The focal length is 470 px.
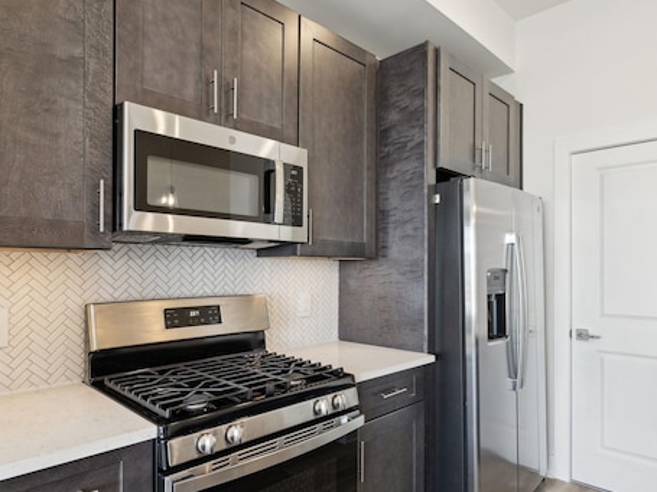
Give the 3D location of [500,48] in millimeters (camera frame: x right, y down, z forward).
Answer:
(1062, -1214, 2899)

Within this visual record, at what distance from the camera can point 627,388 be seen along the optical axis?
253 cm

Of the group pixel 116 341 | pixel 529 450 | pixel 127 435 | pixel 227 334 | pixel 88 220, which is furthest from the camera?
pixel 529 450

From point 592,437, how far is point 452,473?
1.09 metres

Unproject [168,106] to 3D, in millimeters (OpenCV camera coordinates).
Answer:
(-540, -471, 1620)

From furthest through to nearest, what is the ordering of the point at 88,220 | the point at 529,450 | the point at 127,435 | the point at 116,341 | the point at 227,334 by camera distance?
the point at 529,450
the point at 227,334
the point at 116,341
the point at 88,220
the point at 127,435

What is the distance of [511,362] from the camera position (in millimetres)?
2335

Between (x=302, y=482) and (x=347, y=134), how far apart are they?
1.53 m

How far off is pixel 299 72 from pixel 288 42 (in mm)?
125

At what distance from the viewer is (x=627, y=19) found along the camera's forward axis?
8.64 ft

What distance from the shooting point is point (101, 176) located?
1.47 m

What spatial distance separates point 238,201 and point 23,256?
0.74 meters

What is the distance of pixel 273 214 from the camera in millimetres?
1860

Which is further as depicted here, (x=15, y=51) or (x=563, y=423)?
(x=563, y=423)

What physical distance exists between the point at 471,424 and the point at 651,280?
1328 millimetres

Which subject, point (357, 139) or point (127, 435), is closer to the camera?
point (127, 435)

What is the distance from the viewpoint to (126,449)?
119 cm

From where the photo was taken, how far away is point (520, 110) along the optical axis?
3036mm

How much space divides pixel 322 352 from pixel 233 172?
1.01 meters

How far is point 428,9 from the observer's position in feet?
7.83

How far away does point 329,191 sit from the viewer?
85.4 inches

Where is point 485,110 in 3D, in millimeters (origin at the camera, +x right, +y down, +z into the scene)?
(908, -777, 2692)

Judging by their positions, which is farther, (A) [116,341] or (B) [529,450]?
(B) [529,450]
